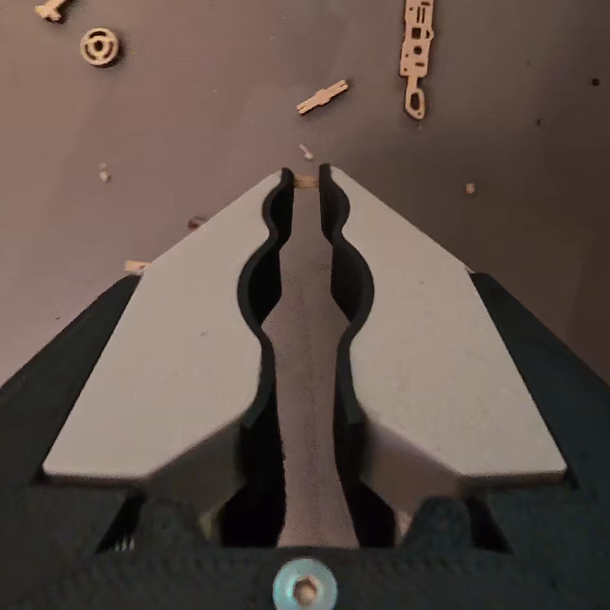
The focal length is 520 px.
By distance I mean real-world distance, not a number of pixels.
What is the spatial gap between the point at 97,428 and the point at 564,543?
0.186 feet

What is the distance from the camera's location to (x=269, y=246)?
0.102m

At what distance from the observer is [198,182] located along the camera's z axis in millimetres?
177

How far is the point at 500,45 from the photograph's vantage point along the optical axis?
16.7cm

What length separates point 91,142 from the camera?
17.6cm

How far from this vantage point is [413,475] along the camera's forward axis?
0.070m

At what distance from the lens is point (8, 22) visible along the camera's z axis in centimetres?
17.1

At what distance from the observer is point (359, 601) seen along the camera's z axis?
53 mm

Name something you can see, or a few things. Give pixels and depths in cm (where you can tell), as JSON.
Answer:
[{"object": "ring wheel", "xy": [99, 49]}, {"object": "long perforated strip", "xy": [419, 37], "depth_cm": 16.5}, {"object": "peg", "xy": [58, 3], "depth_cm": 16.6}, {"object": "pin", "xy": [323, 97], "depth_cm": 16.7}]

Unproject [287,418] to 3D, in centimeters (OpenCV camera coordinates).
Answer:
(-0.6, 3.6, 18.7)

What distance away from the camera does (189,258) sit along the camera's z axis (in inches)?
3.89

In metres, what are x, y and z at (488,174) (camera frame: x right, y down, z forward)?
(0.062, -0.046, 0.173)
